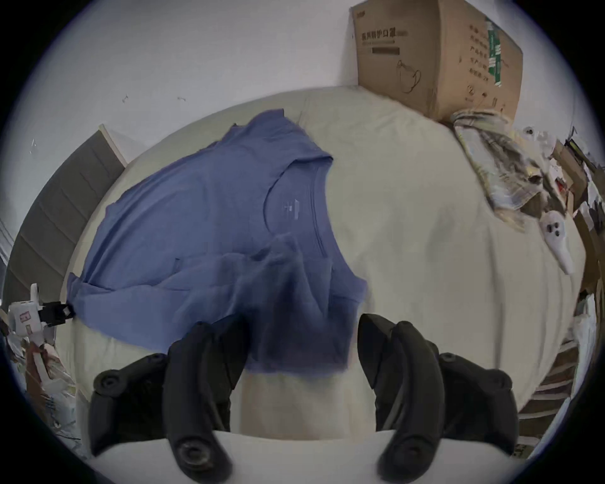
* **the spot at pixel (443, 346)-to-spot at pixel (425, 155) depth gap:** 136mm.
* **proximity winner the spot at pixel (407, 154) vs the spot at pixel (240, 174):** The spot at pixel (407, 154).
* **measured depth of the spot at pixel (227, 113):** 583mm.
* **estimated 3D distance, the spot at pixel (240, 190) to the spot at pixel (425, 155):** 321mm.
